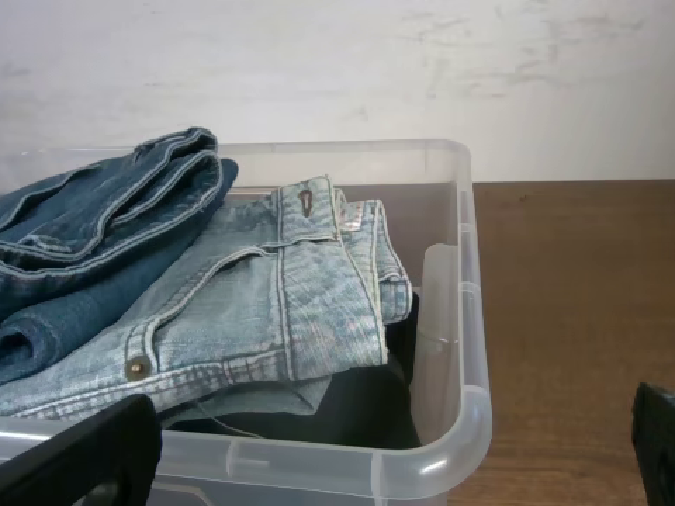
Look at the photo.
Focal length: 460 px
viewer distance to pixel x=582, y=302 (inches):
14.7
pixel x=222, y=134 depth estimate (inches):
25.1
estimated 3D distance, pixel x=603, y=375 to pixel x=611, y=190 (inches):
13.1
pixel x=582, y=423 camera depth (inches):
10.8
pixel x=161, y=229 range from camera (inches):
10.0
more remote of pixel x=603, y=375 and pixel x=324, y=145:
pixel x=324, y=145
